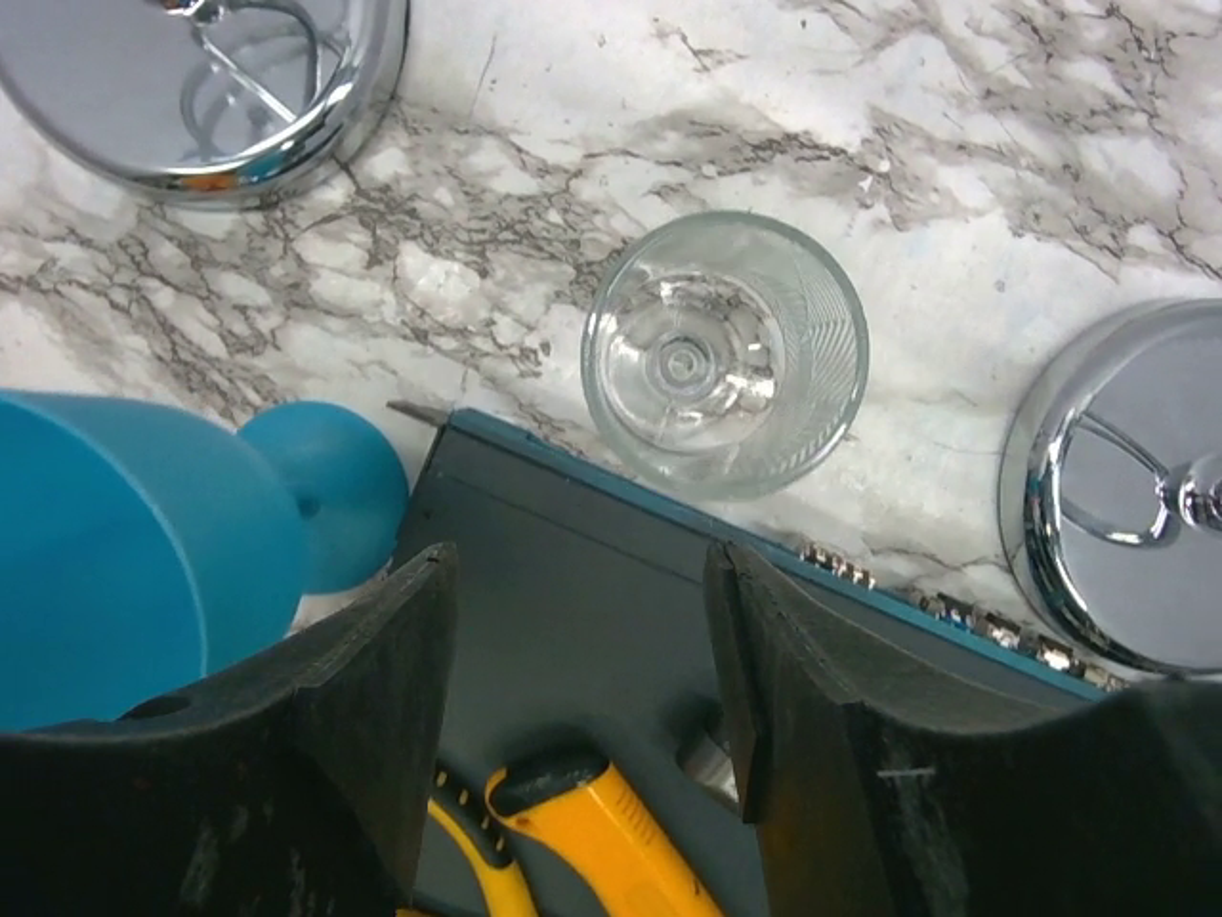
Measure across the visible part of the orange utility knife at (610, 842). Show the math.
True size: about 2.9 cm
Edges: (581, 876), (642, 805)
Apparent size = sqrt((642 - 581)^2 + (876 - 805)^2) = 94 px
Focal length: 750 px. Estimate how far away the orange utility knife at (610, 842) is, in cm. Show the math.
Depth = focal length * true size / apparent size = 750 * 2.9 / 94 = 23.1 cm
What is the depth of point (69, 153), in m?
0.26
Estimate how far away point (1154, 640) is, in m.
0.29
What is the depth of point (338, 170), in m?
0.28
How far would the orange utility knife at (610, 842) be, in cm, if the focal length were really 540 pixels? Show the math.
Depth = focal length * true size / apparent size = 540 * 2.9 / 94 = 16.7 cm
